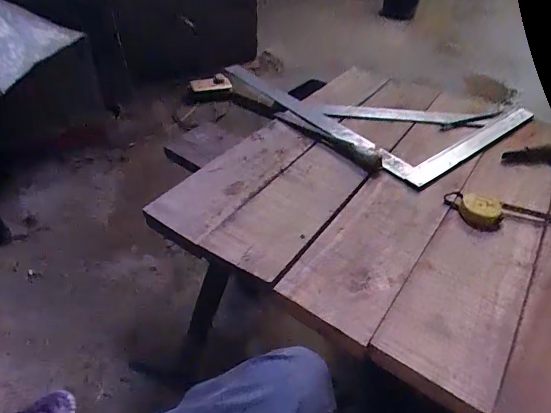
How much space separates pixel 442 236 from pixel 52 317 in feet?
3.46

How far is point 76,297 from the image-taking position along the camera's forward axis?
1.11 m

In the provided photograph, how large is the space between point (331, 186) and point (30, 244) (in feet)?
3.40

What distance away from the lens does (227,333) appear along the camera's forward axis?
1.04 metres

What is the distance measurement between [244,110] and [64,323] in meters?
0.81

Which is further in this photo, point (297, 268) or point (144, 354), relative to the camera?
point (144, 354)

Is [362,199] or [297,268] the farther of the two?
[362,199]

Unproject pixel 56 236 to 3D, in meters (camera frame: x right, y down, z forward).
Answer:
(-0.698, 0.096, 1.229)

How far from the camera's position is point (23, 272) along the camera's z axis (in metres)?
1.15

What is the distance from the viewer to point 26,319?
1.09 meters

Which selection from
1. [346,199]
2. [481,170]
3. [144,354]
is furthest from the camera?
[144,354]

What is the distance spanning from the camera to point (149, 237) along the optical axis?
3.890 feet

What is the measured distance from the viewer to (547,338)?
0.45 metres

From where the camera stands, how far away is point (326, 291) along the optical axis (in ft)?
1.65

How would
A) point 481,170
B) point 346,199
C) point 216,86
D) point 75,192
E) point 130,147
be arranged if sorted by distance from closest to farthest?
point 346,199 → point 481,170 → point 75,192 → point 130,147 → point 216,86

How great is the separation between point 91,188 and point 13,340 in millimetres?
513

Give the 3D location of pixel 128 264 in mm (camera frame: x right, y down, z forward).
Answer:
(-445, 175, 1162)

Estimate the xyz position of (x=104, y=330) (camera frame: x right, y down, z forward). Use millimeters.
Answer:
(-472, 343, 1061)

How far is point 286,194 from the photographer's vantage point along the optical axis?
2.116 ft

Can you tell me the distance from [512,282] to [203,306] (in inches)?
28.52

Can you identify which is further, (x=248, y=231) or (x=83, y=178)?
(x=83, y=178)

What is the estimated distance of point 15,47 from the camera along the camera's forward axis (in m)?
1.11

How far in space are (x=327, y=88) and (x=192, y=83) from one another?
94.3cm
